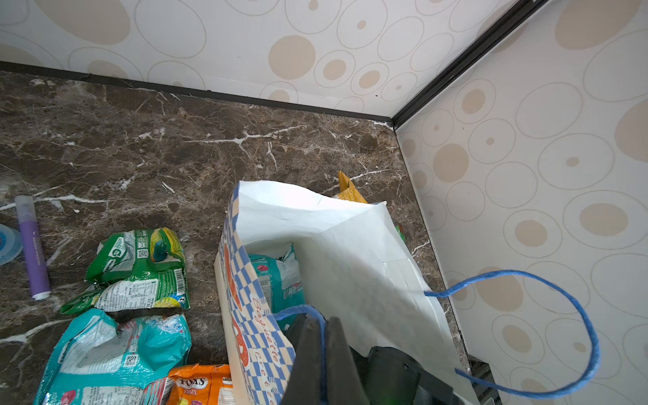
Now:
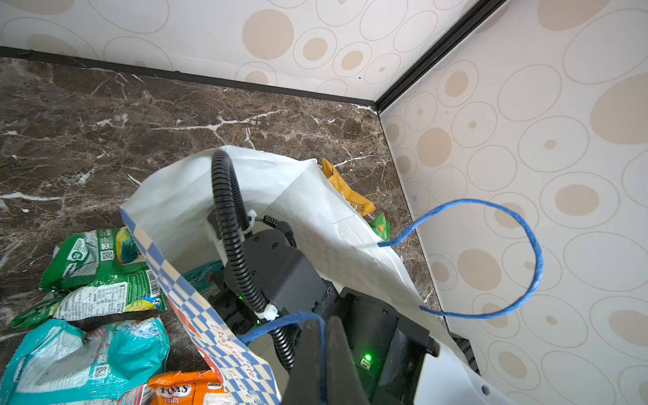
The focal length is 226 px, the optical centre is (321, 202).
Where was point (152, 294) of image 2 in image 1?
[178, 292]
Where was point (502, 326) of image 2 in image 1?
[525, 351]
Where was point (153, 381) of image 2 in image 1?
[173, 372]
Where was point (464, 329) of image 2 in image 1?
[484, 352]
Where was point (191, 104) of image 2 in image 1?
[220, 119]
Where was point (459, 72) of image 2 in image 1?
[476, 90]
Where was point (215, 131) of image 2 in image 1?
[240, 144]
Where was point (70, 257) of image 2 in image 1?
[111, 254]
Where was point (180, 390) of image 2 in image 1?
[198, 382]
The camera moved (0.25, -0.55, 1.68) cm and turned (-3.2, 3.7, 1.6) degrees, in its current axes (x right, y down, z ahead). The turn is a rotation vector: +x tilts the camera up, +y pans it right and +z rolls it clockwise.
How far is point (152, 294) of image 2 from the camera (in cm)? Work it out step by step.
In image 1: (178, 292)
Lens distortion: small, but non-square pixels can throw off triangulation
Depth ~ 30.6 cm
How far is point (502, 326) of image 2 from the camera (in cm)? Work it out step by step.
In image 1: (525, 351)
Lens distortion: small, but non-square pixels can throw off triangulation
Depth ~ 57.4 cm
